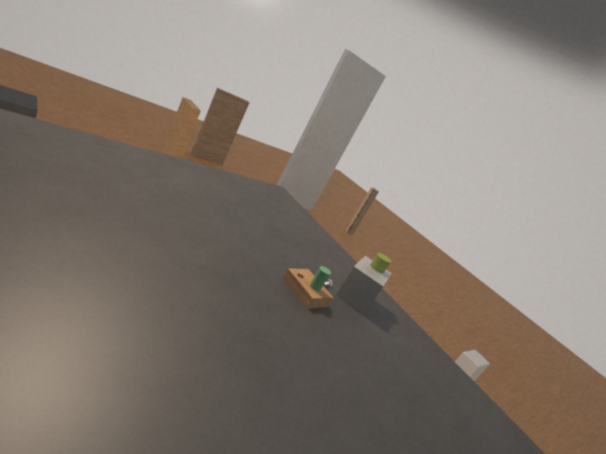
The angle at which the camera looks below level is 19°.
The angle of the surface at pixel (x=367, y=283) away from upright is 1°.
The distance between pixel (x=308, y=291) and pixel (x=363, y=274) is 4 inches.
